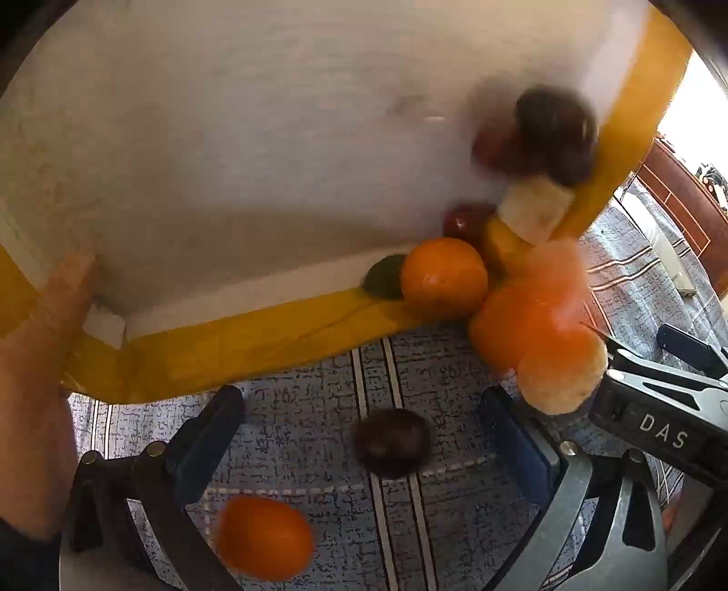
| the point at (x=462, y=457) distance to camera | 96 mm |
| Euclidean distance the point at (x=462, y=457) to the point at (x=179, y=442) | 104 mm |
| viewer distance to the point at (x=287, y=299) | 132 mm |
| the point at (x=461, y=396)–the point at (x=287, y=299) distance | 91 mm |
| Distance (the point at (x=314, y=347), the point at (x=233, y=327)) | 42 mm |
| the point at (x=412, y=319) observed depth | 127 mm |
